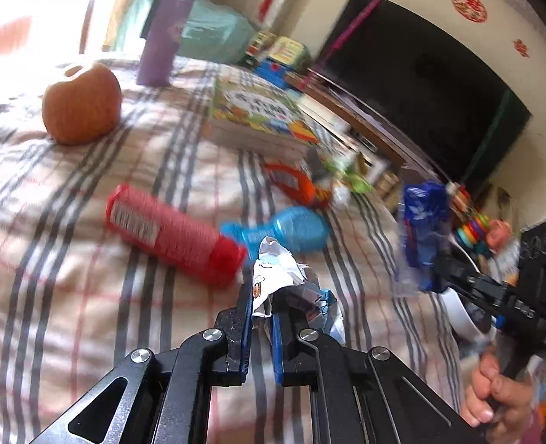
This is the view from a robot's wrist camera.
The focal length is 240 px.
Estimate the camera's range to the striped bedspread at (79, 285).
~99 millimeters
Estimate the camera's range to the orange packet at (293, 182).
~216 millimeters
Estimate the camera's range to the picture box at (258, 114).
~297 millimeters
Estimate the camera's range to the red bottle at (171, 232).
~123 millimeters
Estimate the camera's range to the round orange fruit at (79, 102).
~137 millimeters
